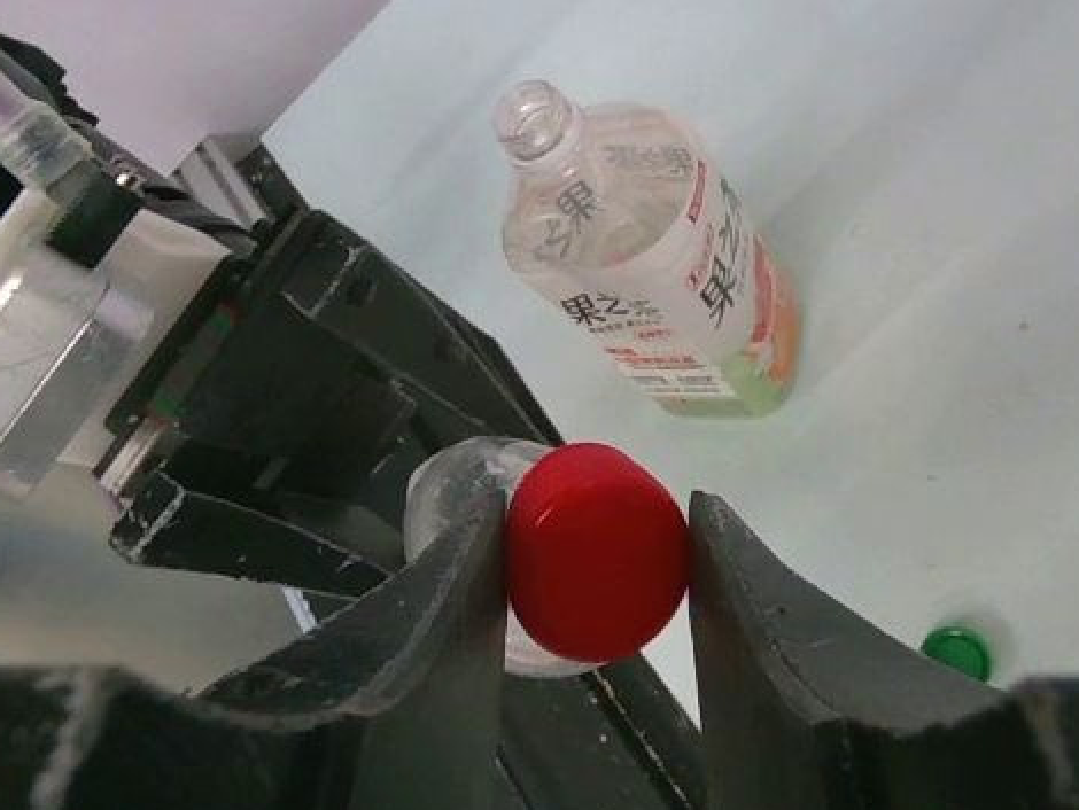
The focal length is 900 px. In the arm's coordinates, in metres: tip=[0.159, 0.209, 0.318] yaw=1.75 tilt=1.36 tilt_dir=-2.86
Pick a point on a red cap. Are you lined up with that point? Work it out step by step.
Red cap: pixel (593, 526)
Spot straight below the gripper: (600, 506)
Gap right in the picture ≈ 0.004 m
Gap up in the picture ≈ -0.008 m
Picture right, in the arm's axes = (cos(yaw), sin(yaw)) = (cos(1.75), sin(1.75)) = (-0.178, 0.984)
Picture up, in the arm's axes = (-sin(yaw), cos(yaw)) = (-0.984, -0.178)
Move = gap right · picture right + gap up · picture up = 0.004 · (-0.178, 0.984) + (-0.008) · (-0.984, -0.178) = (0.007, 0.005) m
Goal = tip + move = (0.159, 0.209) + (0.007, 0.005) = (0.166, 0.214) m
Distance to move = √(0.007² + 0.005²) = 0.009 m
Lined up (within 0.02 m)? 0.009 < 0.02, so yes
